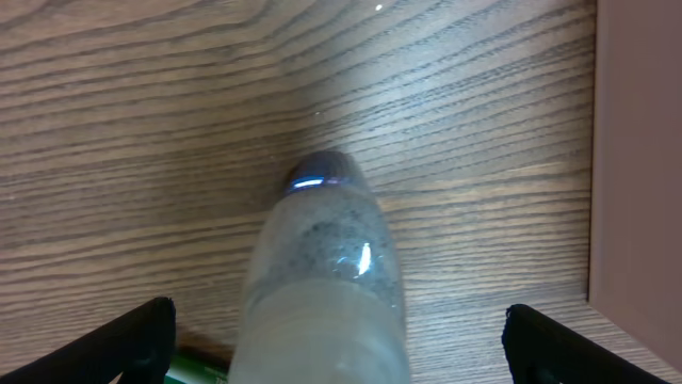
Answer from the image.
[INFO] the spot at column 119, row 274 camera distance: 199 mm.
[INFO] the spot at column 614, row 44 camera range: 163 mm.
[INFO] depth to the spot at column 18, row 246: 195 mm.
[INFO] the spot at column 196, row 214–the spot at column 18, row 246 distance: 104 mm.
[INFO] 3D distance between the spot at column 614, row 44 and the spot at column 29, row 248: 326 mm.
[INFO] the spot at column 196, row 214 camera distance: 192 mm.
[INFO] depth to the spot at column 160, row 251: 196 mm.
